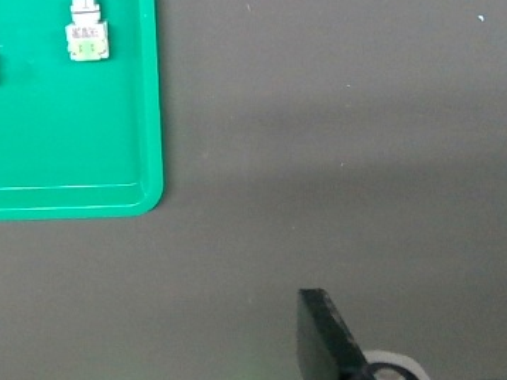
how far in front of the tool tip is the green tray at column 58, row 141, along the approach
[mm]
About 424 millimeters

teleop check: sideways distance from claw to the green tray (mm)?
Left: 114 millimeters

